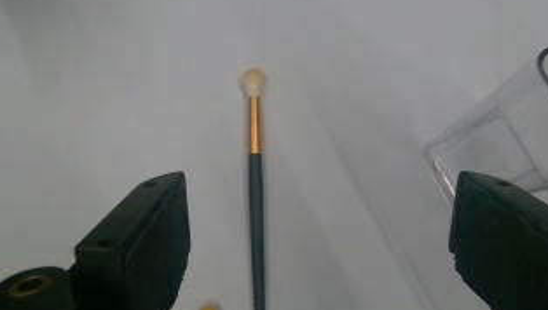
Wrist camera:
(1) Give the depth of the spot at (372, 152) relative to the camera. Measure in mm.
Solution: 222 millimeters.
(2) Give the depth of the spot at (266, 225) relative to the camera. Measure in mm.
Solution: 211 millimeters.
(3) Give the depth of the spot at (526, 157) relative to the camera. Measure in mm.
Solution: 145 millimeters.
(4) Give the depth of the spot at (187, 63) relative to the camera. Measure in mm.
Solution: 237 millimeters.
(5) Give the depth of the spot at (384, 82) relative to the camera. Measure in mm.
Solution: 234 millimeters.
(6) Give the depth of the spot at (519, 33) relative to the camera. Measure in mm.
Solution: 244 millimeters.
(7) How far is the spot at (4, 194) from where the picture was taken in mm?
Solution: 215 millimeters.
